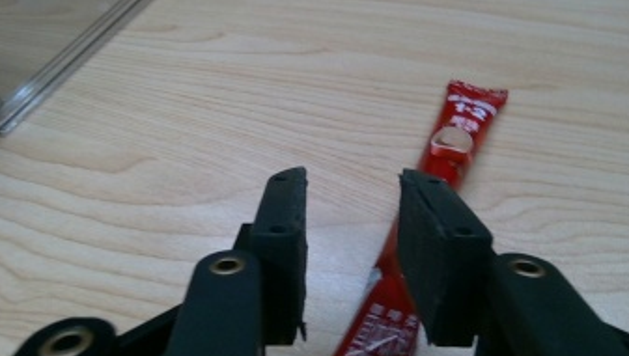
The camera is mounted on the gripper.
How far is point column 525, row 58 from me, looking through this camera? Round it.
It's 20 cm away.

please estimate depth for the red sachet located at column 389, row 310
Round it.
Somewhere near 12 cm.

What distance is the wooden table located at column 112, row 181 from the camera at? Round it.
Looks like 18 cm.

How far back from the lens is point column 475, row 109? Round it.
Approximately 18 cm.

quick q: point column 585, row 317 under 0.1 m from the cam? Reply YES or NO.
YES

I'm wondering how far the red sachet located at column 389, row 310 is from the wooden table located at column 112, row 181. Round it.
13 cm or so.

